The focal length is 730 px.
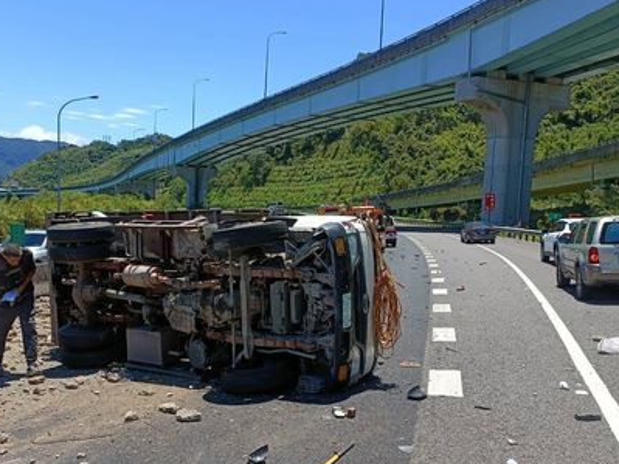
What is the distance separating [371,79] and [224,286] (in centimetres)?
4627

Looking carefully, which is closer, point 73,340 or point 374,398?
point 374,398

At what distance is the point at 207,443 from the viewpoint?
218 inches

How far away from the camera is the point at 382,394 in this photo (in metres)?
6.92

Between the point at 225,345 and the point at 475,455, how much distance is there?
10.5 feet

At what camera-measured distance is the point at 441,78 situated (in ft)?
151

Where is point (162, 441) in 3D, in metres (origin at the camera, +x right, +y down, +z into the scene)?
(-1.16, 1.65, 5.60)

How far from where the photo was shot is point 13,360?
9.25 meters

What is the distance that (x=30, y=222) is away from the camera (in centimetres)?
3804

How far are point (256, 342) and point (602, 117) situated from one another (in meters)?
81.9

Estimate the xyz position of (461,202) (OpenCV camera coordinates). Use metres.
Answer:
(16.16, -3.10, 78.80)

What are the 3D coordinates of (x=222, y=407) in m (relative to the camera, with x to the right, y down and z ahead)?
(-0.80, 1.60, 6.57)

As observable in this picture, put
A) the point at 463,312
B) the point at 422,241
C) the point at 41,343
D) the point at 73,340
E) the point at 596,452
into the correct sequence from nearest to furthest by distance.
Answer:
1. the point at 596,452
2. the point at 73,340
3. the point at 41,343
4. the point at 463,312
5. the point at 422,241

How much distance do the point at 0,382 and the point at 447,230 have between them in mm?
54543

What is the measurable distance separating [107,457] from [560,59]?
4308cm

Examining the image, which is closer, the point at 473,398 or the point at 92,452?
the point at 92,452

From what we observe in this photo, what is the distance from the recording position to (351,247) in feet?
23.4

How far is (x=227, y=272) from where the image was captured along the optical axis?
7412 millimetres

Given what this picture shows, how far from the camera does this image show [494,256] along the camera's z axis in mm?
27701

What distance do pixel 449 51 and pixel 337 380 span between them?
1617 inches

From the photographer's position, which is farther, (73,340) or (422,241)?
(422,241)

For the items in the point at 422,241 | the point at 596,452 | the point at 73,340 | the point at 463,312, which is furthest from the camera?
the point at 422,241

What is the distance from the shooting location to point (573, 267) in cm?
1542
